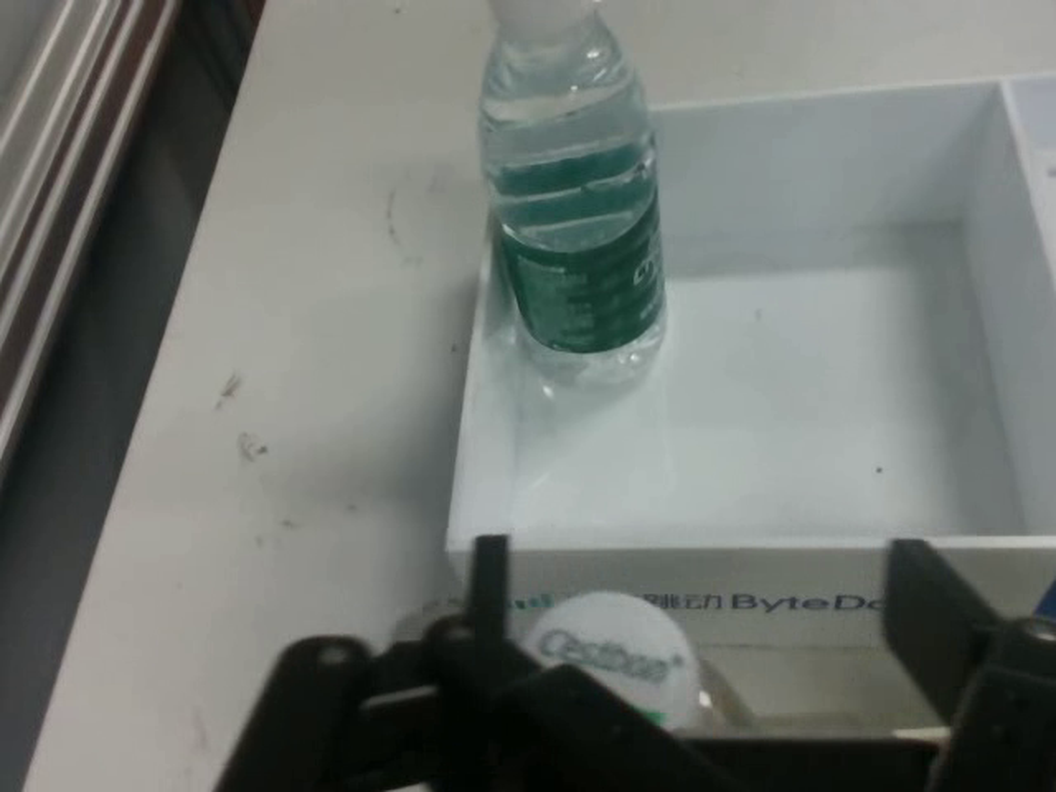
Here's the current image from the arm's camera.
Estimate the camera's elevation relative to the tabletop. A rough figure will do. around 35 centimeters
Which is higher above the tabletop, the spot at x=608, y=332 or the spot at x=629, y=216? the spot at x=629, y=216
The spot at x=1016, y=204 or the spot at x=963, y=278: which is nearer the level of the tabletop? the spot at x=963, y=278
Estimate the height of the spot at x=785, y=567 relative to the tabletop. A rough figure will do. around 7 centimeters
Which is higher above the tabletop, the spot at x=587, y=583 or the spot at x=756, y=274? the spot at x=587, y=583
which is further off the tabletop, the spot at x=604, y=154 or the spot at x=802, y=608 the spot at x=604, y=154
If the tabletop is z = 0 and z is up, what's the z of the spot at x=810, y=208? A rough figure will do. around 2 centimeters
